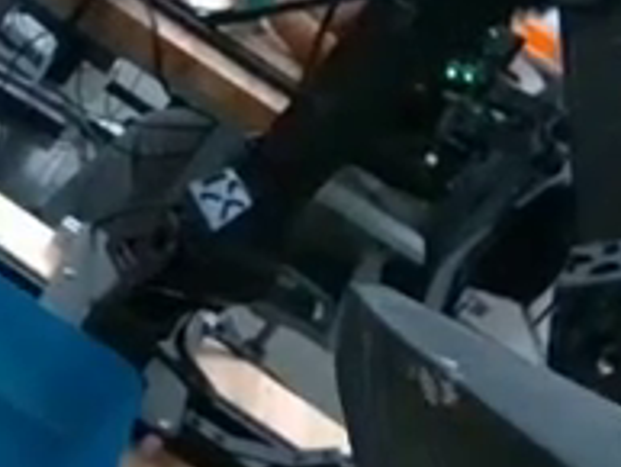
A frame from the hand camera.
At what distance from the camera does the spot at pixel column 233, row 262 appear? 25.9 in
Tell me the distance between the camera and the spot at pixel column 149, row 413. 28.0 in
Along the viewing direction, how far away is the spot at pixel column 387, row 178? 25.3 in
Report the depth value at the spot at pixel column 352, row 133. 24.6 in
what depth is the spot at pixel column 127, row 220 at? 27.4 in
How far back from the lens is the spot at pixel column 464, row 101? 24.6 in
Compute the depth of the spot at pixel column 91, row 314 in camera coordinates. 28.1 in
